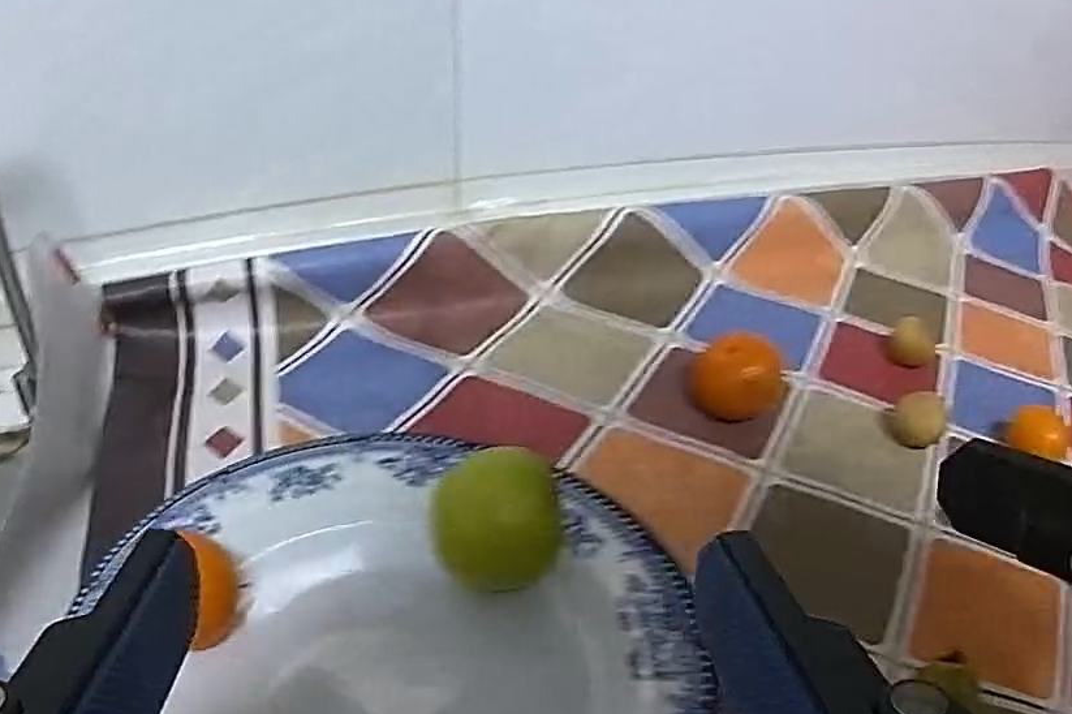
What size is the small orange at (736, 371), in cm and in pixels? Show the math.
True size: about 4.1 cm
Edge pixels: (736, 331), (736, 421)
Size in the image = 421 - 331 = 90 px
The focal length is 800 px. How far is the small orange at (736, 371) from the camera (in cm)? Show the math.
Depth = focal length * true size / size in the image = 800 * 4.1 / 90 = 36.4 cm
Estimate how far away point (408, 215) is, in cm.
43.9
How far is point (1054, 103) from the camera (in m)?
0.532
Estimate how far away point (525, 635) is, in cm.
25.8
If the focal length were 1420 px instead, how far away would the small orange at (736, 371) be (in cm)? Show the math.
Depth = focal length * true size / size in the image = 1420 * 4.1 / 90 = 64.7 cm
